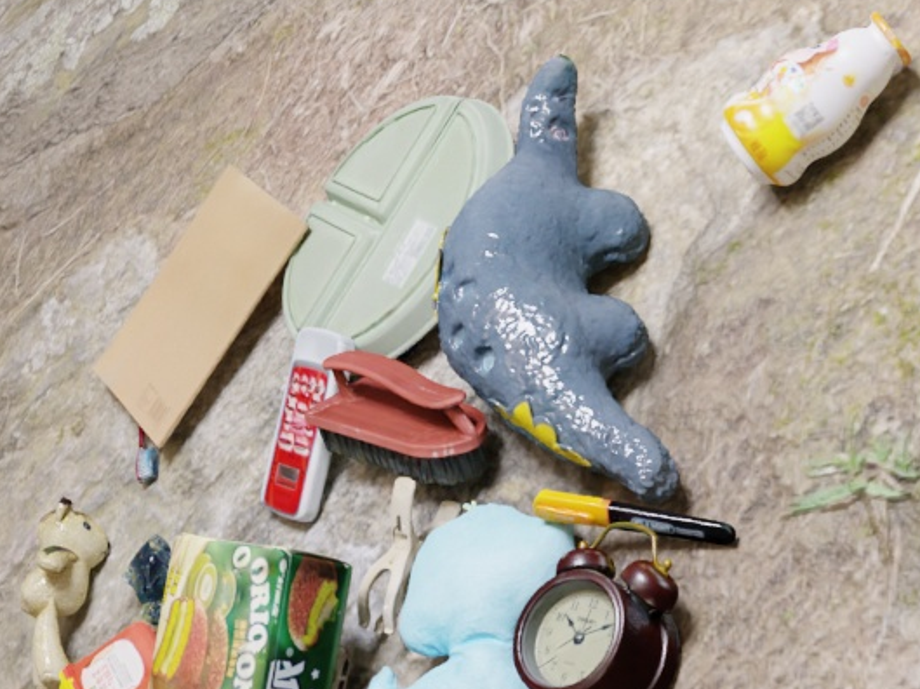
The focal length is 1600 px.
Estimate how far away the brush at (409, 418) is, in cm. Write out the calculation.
Edge pixels: (309, 408), (489, 470)
Physical size parallel to the image plane: about 12.5 cm
Size in the image = sqrt((489 - 309)^2 + (470 - 408)^2) = 190 px
Depth = focal length * physical size / size in the image = 1600 * 12.5 / 190 = 105.3 cm
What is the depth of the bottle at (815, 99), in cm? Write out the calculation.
Edge pixels: (736, 155), (893, 30)
Physical size parallel to the image plane: about 11.8 cm
Size in the image = sqrt((893 - 736)^2 + (155 - 30)^2) = 201 px
Depth = focal length * physical size / size in the image = 1600 * 11.8 / 201 = 93.9 cm
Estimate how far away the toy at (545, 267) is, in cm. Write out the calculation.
Edge pixels: (553, 57), (604, 475)
Physical size parallel to the image plane: about 26.6 cm
Size in the image = sqrt((604 - 553)^2 + (475 - 57)^2) = 421 px
Depth = focal length * physical size / size in the image = 1600 * 26.6 / 421 = 101.1 cm
